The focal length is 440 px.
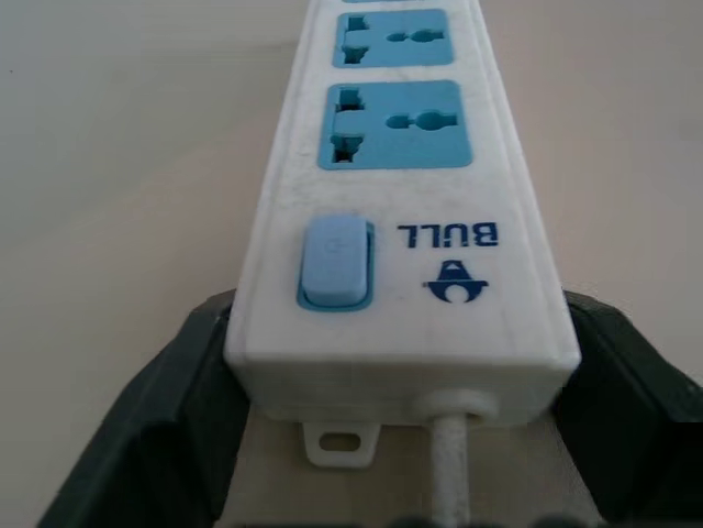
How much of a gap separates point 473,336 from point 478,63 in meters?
0.08

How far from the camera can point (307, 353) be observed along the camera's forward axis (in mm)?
63

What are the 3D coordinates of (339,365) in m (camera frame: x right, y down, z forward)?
(-0.002, 0.015, 0.063)

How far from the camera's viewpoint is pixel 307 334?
0.211 ft

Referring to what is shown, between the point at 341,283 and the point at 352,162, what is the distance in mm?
36

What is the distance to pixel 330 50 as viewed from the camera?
0.374 feet

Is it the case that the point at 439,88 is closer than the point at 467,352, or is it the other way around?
the point at 467,352

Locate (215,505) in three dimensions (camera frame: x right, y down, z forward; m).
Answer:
(-0.022, 0.039, 0.069)

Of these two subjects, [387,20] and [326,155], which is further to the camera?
[387,20]

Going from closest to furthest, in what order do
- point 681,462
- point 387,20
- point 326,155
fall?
point 681,462
point 326,155
point 387,20

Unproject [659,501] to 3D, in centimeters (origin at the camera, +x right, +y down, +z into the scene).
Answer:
(4.5, 3.5, 6.2)

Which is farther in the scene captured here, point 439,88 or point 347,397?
point 439,88

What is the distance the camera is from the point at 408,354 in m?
0.06

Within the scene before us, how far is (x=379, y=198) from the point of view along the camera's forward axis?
3.15 inches

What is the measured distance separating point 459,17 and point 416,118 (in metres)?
0.05

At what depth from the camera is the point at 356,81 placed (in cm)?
10.4

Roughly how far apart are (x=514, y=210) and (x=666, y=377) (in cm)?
3.4

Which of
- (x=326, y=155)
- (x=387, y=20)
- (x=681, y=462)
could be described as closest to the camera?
(x=681, y=462)

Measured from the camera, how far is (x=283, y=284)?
0.07 m

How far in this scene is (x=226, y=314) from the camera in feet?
0.26

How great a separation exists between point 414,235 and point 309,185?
0.02m

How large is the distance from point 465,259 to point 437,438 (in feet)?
0.10

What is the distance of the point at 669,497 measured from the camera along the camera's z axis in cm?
6.1
